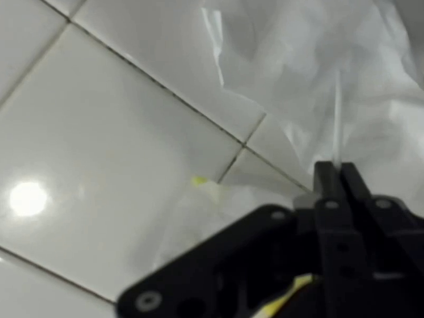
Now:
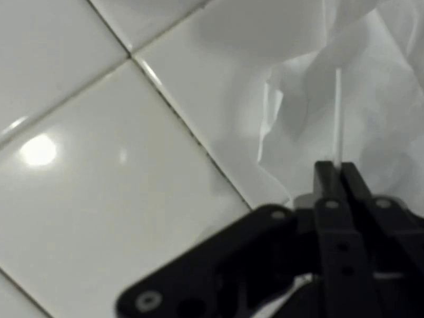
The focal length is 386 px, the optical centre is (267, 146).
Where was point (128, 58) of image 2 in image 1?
[68, 22]
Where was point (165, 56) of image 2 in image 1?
[102, 11]
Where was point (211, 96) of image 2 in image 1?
[159, 38]
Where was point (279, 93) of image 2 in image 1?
[218, 13]
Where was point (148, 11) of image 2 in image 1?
out of view
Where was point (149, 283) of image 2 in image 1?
on the gripper
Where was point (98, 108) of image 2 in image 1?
[55, 78]
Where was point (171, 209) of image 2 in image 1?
[157, 156]
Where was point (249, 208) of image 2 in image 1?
[229, 135]
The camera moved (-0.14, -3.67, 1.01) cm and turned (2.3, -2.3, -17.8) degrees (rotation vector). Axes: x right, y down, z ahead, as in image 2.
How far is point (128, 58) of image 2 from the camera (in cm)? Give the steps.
Match in image 1: (68, 22)
Lens distortion: small
Without the rotation = (68, 22) rotated by (-2.3, 2.3, 17.8) degrees = (133, -10)
Disparity in y = -10 - 58 = -68 px
Pixels from centre = -10 - 146 = -156 px
Depth = (focal length * move down - pixels from centre * move ahead) / disparity = (386 * (-3.67) - (-156) * 1.01) / (-68) = (-1416.62 - (-157.56)) / (-68) = -1259.06 / (-68) = 18.5 cm
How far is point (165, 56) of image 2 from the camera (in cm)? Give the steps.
Match in image 1: (102, 11)
Lens distortion: small
Without the rotation = (102, 11) rotated by (-2.3, 2.3, 17.8) degrees = (167, -10)
Disparity in y = -10 - 56 = -66 px
Pixels from centre = -10 - 146 = -156 px
Depth = (focal length * move down - pixels from centre * move ahead) / disparity = (386 * (-3.67) - (-156) * 1.01) / (-66) = (-1416.62 - (-157.56)) / (-66) = -1259.06 / (-66) = 19.1 cm
